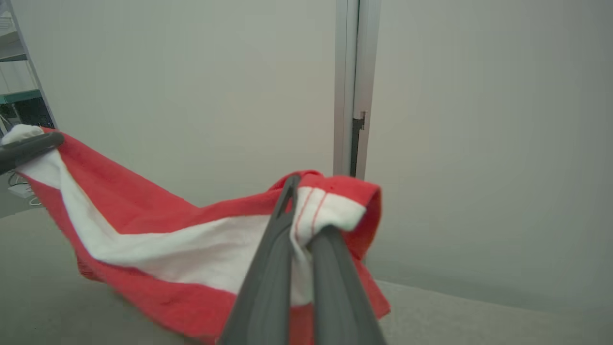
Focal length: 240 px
d(the surface at column 436, row 275, the surface at column 375, row 123) (inches) = 15
pixel of the metal post = column 352, row 86
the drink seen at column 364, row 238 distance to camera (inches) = No drink visible
3D distance between the surface at column 54, row 296 and the surface at column 556, row 83 (inches) = 27
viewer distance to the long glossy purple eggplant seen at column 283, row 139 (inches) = No long glossy purple eggplant in view
